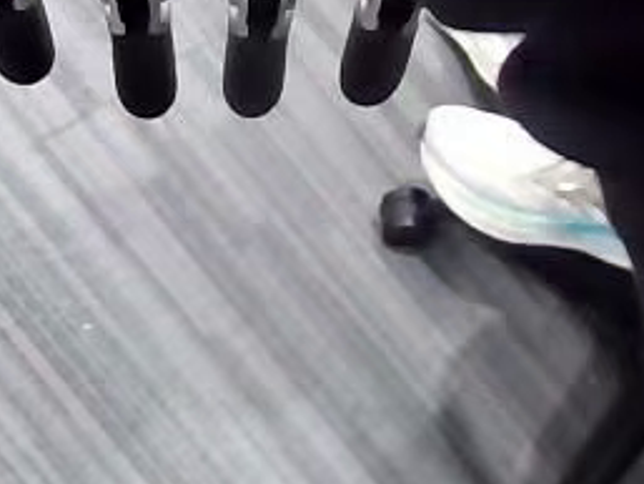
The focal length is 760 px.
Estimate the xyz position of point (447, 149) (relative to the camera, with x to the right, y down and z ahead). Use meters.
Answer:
(0.125, -0.094, 0.762)

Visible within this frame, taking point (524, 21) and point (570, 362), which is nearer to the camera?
point (524, 21)

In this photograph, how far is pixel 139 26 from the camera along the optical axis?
0.15 m

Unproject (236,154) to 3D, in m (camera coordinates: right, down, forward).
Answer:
(-0.093, -0.094, 0.800)

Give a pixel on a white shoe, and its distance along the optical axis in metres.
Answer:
[517, 171], 0.740 metres

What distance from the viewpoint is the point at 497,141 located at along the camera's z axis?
0.75 metres

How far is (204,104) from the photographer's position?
0.80 m

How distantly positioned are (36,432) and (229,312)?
209mm

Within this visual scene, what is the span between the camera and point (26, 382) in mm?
624

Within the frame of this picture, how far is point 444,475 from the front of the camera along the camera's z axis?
80.5cm

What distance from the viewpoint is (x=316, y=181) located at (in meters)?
0.84

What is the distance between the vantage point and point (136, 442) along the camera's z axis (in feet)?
2.15

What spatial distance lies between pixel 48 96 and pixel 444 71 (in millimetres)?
533

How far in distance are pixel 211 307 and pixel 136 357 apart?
0.09 meters

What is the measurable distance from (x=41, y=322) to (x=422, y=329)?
1.349 ft

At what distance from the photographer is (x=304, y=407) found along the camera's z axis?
2.451ft

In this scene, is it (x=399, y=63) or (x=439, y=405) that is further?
(x=439, y=405)

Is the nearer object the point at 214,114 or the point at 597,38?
the point at 597,38
